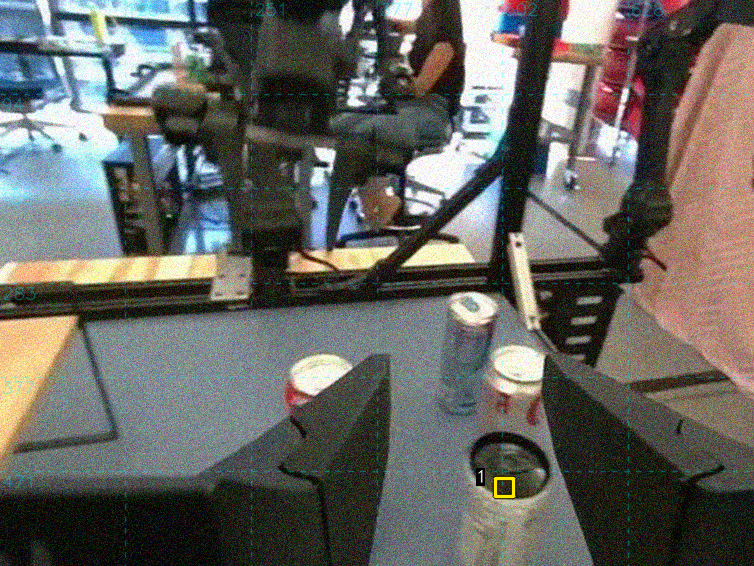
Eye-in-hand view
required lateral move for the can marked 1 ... Right.
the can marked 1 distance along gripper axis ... 16.2 centimeters.
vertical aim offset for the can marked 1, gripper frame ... Down 17.3 centimeters.
